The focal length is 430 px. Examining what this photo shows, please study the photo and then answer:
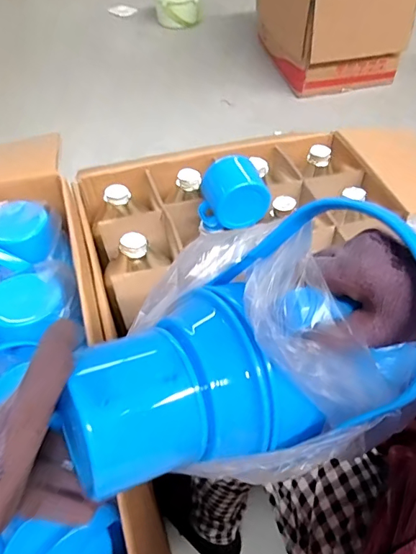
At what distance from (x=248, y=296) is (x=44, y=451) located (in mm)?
189

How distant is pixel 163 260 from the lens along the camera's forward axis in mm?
831

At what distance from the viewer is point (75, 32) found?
1993mm

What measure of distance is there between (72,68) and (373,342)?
1.696 metres

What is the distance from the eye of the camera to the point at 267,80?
1886mm

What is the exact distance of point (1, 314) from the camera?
608 millimetres

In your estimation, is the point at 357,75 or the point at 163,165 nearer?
the point at 163,165

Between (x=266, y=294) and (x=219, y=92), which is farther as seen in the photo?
(x=219, y=92)

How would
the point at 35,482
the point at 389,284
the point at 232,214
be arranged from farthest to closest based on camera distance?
the point at 232,214, the point at 35,482, the point at 389,284

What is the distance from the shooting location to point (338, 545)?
15.44 inches

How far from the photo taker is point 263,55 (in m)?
1.993

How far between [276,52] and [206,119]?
485mm

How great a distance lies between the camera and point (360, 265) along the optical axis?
0.870ft

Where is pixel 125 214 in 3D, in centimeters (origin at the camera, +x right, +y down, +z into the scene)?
(-15.7, -11.9, 86.0)

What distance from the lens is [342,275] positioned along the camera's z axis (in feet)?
0.881

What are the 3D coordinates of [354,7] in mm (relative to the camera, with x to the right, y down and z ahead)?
(522, -951, 1567)

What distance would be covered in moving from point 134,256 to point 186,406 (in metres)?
0.489

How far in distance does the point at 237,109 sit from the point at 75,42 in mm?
778

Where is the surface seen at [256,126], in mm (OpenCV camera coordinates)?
(194, -582, 1726)

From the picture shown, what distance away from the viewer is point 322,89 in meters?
1.814

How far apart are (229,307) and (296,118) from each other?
1.635 m

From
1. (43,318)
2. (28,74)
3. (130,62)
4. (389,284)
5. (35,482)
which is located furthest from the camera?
(28,74)

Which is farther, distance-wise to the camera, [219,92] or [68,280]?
[219,92]
